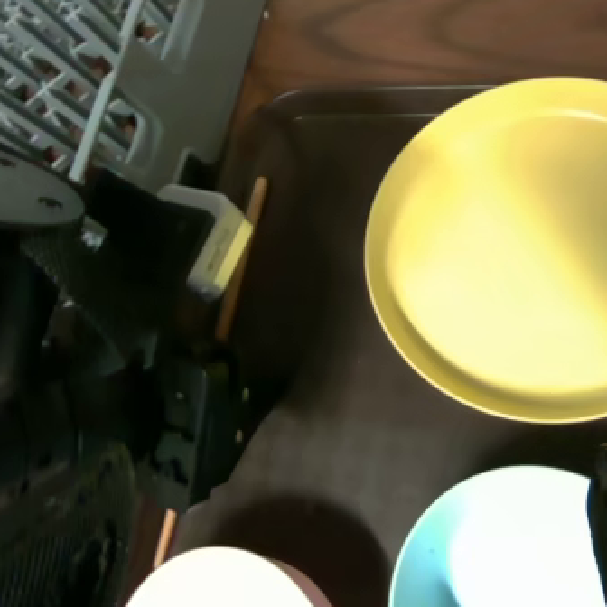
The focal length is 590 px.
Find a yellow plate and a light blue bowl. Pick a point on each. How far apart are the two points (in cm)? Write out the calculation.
Yellow plate: at (559, 244), depth ~ 30.9 cm
Light blue bowl: at (497, 546), depth ~ 27.4 cm
Difference in the image plane ~ 14.9 cm
Depth difference = 30.9 - 27.4 = 3.5 cm
Total distance = sqrt(difference in the image plane**2 + depth difference**2) = sqrt(14.9**2 + 3.5**2) = 15.3 cm
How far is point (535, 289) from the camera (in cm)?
30.6
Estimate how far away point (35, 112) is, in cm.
44.1
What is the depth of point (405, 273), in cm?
33.0
